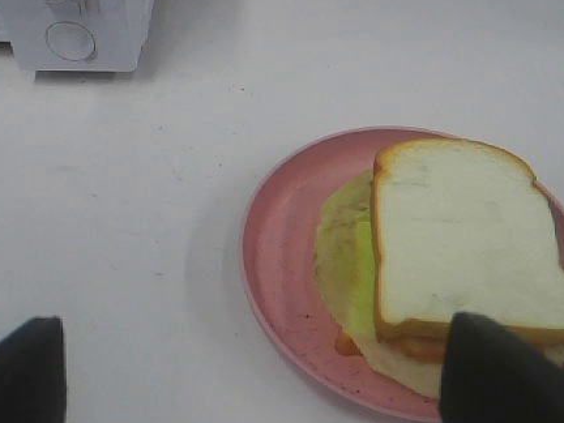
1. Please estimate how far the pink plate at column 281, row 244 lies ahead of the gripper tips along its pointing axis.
28.3 cm.
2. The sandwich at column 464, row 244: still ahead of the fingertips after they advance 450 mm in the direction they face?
No
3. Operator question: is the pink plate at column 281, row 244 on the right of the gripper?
Yes
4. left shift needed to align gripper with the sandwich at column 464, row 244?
No
